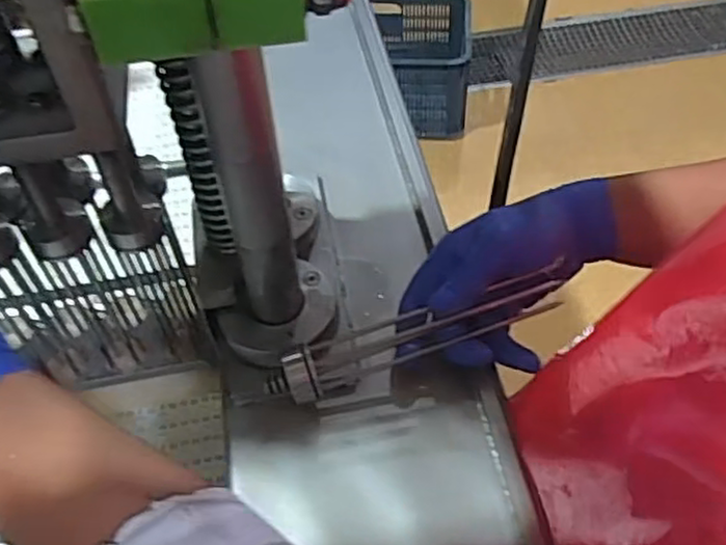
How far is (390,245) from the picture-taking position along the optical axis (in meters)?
0.571

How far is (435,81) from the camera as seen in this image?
1966mm

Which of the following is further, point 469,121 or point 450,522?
point 469,121

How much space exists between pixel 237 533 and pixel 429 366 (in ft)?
0.651

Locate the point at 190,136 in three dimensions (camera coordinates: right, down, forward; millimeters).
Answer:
(-98, -78, 422)

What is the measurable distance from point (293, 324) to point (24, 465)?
18.9 centimetres

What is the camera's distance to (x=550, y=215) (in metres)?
0.493

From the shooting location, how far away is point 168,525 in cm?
31.9

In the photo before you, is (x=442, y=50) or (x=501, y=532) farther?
(x=442, y=50)

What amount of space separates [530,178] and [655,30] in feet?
2.087

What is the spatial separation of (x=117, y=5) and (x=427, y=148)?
6.302ft

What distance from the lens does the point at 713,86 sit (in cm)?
235.4

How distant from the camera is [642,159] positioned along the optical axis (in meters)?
2.461

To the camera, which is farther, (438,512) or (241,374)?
(241,374)

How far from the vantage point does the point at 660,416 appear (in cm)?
28.8

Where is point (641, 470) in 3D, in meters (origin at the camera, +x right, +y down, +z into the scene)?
(0.109, 0.078, 0.288)

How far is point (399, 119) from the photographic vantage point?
64.8 cm

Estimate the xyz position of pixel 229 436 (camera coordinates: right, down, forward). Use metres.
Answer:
(-0.086, 0.105, 0.477)

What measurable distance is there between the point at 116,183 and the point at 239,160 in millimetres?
84

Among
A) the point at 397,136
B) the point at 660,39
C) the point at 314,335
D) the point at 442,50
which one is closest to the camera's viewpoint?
the point at 314,335

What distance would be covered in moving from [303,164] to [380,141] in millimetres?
71

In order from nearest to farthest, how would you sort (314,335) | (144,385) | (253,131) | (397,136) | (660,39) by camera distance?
(253,131) → (314,335) → (144,385) → (397,136) → (660,39)

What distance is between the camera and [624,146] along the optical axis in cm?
243.4
